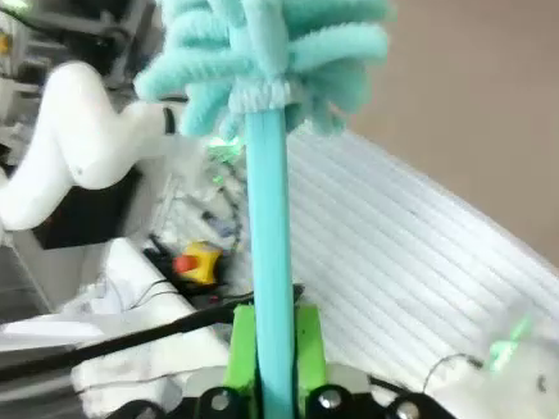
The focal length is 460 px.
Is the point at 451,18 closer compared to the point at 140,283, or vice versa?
the point at 451,18

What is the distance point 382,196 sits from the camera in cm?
80.4

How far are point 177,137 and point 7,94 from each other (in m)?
1.64

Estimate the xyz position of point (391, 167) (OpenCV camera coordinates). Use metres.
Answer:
(0.195, -0.074, 0.786)

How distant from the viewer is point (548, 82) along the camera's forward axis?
1.652ft

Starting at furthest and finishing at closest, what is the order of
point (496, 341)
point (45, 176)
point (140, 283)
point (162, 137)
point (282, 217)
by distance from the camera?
point (140, 283)
point (162, 137)
point (45, 176)
point (496, 341)
point (282, 217)

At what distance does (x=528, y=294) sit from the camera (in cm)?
65.5

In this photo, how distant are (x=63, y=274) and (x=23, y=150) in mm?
1130

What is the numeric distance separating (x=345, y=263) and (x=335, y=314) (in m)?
0.10

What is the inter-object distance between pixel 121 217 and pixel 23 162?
165.5 cm

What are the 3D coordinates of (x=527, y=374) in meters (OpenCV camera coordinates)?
(0.331, 0.216, 0.525)

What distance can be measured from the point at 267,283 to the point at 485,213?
530 millimetres

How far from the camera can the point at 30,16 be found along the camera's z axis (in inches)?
68.84

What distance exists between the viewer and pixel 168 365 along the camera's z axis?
1020 millimetres

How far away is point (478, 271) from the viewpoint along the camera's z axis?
2.316 ft

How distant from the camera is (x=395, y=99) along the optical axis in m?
0.64

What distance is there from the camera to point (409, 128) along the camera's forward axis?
0.63 metres

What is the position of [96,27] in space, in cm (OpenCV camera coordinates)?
(-88.8, -90.2, 202.9)

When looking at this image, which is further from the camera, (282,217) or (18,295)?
(18,295)

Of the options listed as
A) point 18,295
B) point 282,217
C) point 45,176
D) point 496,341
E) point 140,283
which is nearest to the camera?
point 282,217

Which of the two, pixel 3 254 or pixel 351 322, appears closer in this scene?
pixel 351 322

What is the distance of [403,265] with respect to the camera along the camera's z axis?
2.584 ft

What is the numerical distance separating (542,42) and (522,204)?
21.2 cm
